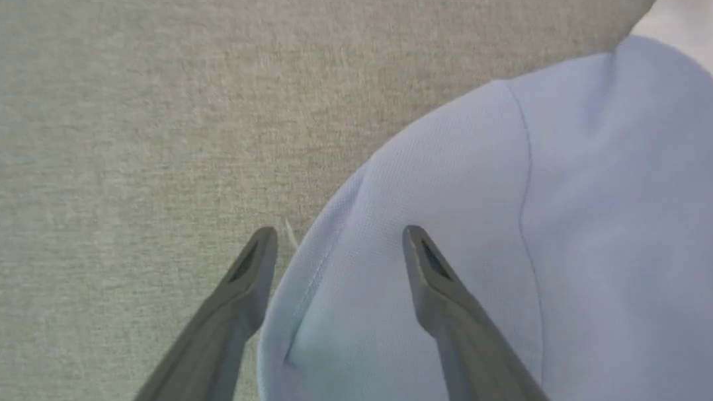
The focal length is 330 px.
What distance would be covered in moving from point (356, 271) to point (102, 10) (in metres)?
0.142

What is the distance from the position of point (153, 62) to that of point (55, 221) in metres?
0.069

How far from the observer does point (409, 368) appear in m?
0.113

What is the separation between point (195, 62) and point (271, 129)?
4.0 centimetres

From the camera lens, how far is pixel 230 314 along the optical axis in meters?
0.073

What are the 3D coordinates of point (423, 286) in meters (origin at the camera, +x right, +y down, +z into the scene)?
(0.017, 0.022, 0.083)

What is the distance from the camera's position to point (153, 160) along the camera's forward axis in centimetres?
11.9

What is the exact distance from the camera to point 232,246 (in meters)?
0.120

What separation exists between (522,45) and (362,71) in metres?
0.068

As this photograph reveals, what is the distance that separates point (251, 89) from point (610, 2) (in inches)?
6.32

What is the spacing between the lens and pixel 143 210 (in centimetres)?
11.8

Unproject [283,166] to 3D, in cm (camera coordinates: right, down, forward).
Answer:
(-2.7, -1.3, 12.2)

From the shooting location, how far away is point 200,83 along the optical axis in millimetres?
121

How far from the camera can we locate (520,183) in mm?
112

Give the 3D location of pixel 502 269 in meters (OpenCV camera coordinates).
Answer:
(0.049, 0.024, 0.113)

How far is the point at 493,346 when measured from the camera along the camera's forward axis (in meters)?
0.065

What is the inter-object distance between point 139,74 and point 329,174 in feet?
0.268

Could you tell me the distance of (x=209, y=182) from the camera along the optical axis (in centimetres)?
12.0
